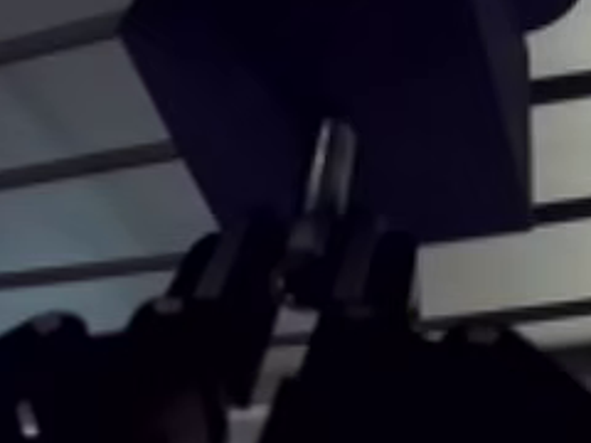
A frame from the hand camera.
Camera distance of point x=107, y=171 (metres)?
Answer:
That's 0.327 m.
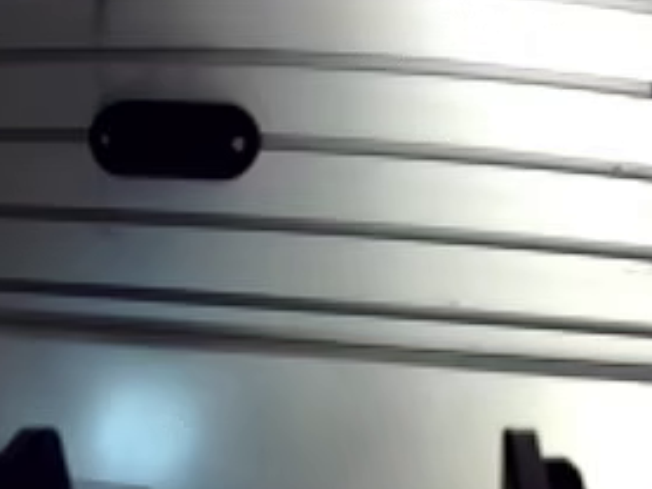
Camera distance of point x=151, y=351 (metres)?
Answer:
That's 0.563 m.
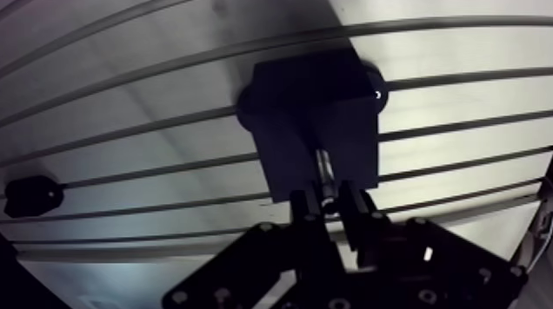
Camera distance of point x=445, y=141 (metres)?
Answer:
That's 0.283 m.
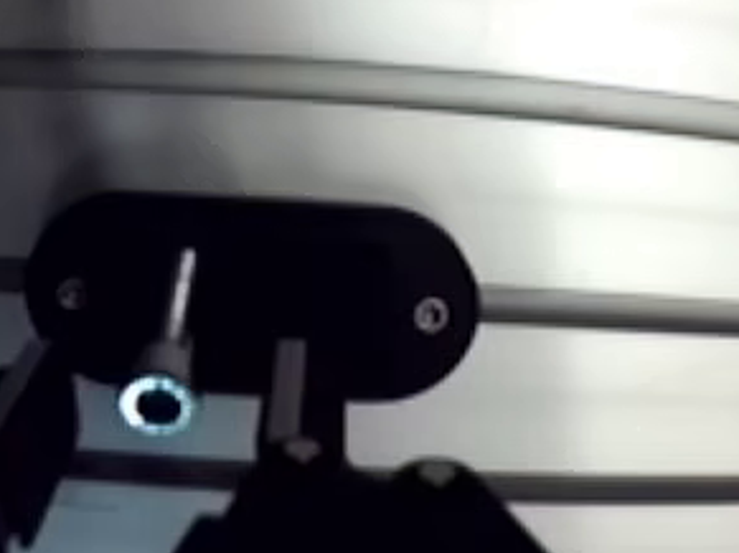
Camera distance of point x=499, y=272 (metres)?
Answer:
That's 0.230 m.
